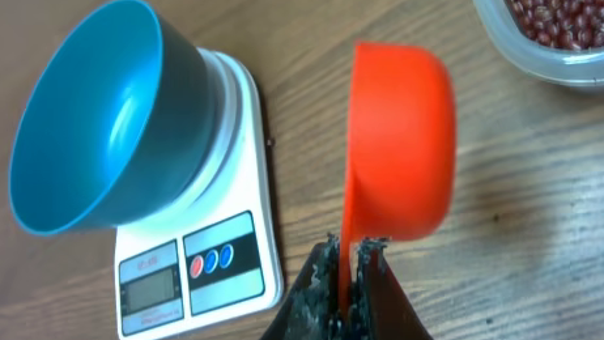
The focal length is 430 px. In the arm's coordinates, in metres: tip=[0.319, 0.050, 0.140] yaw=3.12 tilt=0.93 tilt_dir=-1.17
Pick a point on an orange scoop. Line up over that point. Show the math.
Orange scoop: pixel (400, 141)
Going straight down, the gripper lands at: (498, 279)
Gap right in the image ≈ 0.014 m (as if seen from straight overhead; perspective puts the point's pixel left of the landing spot)
Gap up in the image ≈ 0.025 m
Image right, in the arm's axes = (cos(yaw), sin(yaw)) = (cos(3.12), sin(3.12)) = (-1.000, 0.022)
Image up, in the arm's axes = (-sin(yaw), cos(yaw)) = (-0.022, -1.000)
Move = gap right · image right + gap up · image up = 0.014 · (-1.000, 0.022) + 0.025 · (-0.022, -1.000) = (-0.015, -0.025) m
New position = tip + move = (0.319, 0.050) + (-0.015, -0.025) = (0.304, 0.025) m
Distance to move = √((-0.015)² + (-0.025)²) = 0.029 m
Lined up before moving (within 0.02 m)? 0.029 ≥ 0.02, so no
